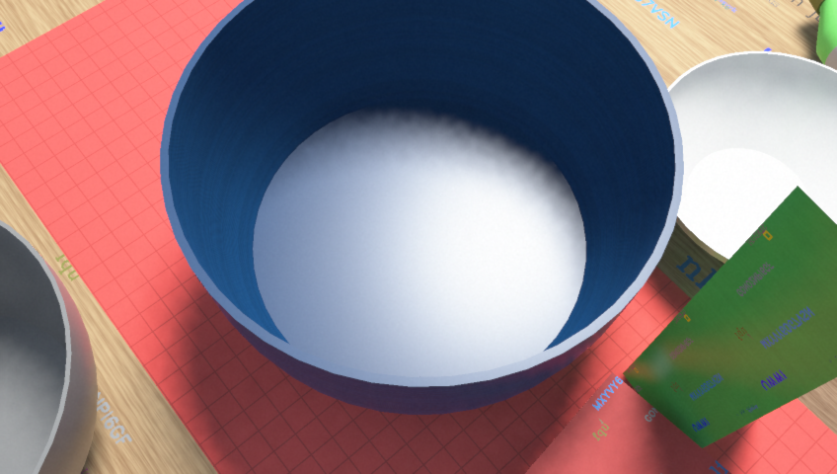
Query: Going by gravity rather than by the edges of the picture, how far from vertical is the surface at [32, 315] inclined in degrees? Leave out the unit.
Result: 28
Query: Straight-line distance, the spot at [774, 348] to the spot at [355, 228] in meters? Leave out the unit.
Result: 0.246
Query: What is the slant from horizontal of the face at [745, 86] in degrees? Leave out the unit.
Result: 56
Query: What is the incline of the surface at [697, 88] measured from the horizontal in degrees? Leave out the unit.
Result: 60
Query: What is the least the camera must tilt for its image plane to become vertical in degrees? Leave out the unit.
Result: 64
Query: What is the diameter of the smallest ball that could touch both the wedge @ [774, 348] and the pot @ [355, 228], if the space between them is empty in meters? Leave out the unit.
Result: 0.020
